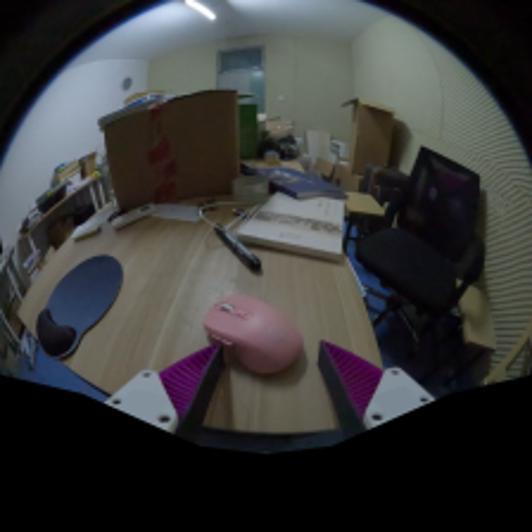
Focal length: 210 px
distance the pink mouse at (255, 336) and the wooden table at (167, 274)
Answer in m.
0.199 m

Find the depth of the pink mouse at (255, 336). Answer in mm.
169 mm

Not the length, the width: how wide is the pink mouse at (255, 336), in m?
0.057 m

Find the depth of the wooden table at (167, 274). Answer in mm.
298 mm

